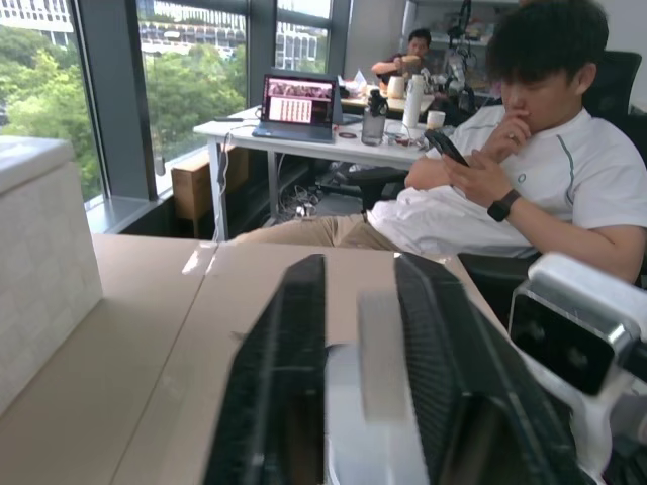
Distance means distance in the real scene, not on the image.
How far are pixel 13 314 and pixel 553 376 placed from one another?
1.303 ft

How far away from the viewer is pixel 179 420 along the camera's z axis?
1.090 feet

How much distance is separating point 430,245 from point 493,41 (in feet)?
1.528

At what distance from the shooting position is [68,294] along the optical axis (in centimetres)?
40.7

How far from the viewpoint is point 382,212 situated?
106.0 cm

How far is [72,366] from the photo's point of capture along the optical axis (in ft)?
1.216

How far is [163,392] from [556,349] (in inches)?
12.87

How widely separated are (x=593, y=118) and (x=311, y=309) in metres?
1.032

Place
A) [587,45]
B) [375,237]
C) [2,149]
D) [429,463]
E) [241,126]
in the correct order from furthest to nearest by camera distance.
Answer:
[241,126] > [375,237] > [587,45] > [2,149] > [429,463]

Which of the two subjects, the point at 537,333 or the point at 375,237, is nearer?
the point at 537,333

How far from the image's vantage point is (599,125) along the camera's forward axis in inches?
33.44

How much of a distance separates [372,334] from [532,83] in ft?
3.033

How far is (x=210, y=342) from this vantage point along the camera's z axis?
0.415m

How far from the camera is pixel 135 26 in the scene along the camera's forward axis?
1.346 m

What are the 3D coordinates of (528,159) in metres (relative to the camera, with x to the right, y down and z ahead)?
(0.455, -0.191, 0.888)

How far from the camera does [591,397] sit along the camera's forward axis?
0.138 m

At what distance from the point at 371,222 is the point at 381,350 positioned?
3.247ft

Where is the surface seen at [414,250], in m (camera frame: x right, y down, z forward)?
(0.218, 0.013, 0.965)

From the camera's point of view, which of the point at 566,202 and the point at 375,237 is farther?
the point at 375,237

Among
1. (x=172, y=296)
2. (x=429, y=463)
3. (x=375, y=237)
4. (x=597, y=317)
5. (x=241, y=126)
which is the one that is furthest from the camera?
(x=241, y=126)

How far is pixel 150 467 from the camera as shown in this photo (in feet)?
0.972

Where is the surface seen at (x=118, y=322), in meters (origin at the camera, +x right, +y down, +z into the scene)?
(-0.223, 0.085, 0.430)

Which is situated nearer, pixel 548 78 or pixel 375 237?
pixel 548 78
